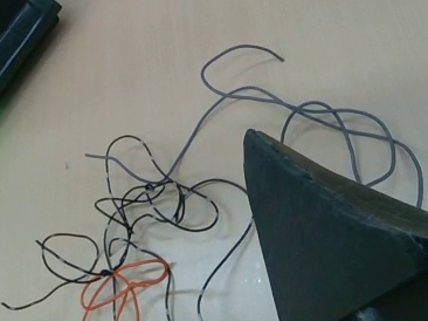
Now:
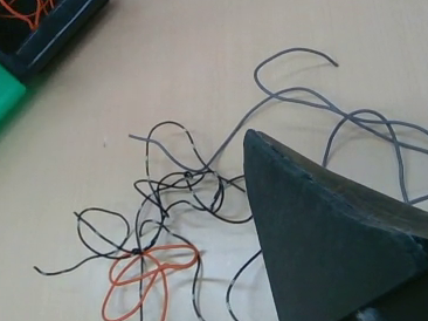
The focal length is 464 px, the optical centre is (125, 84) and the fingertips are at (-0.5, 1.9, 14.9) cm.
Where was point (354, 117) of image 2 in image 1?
[303, 109]
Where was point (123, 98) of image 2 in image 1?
[79, 118]
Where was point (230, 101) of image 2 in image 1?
[184, 107]
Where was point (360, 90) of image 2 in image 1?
[306, 82]
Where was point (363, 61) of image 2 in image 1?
[305, 52]
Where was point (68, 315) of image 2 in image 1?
out of view
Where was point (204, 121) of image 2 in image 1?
[160, 131]
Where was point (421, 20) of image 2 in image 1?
[355, 5]
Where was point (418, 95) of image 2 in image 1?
[360, 78]
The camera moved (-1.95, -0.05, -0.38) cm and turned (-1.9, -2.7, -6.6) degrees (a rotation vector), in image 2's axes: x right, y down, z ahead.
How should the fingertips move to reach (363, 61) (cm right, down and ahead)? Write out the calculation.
Match in image 1: (305, 52)
Lens distortion: small
With the camera's turn undone = (305, 52) rotated by (1.9, 2.7, 6.6) degrees = (334, 58)
Shift in x = 334 - 363 = -29 px
Pixels from centre = 334 - 125 = 209 px
Depth = (focal length * move right - pixels from centre * move ahead) / shift = (464 * (-1.95) - 209 * (-0.38)) / (-29) = (-904.8 - (-79.42)) / (-29) = -825.38 / (-29) = 28.5 cm
Right of the camera: about 14.8 cm
Down from the camera: about -1.4 cm
Offset = (right, down, depth) - fingertips = (14.8, -1.4, 28.5) - (-0.5, 1.9, 14.9) = (15.3, -3.3, 13.6) cm
Would the fingertips close on that exact spot? no
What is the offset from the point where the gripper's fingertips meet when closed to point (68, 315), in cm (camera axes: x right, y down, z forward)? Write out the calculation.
Match in image 1: out of view, so can't triangulate
Depth by eye: about 32.1 cm
Right of the camera: about -4.0 cm
Down from the camera: about 16.2 cm
Offset = (right, down, depth) - fingertips = (-4.0, 16.2, 32.1) - (-0.5, 1.9, 14.9) = (-3.5, 14.3, 17.2) cm
Would the fingertips close on that exact spot? no
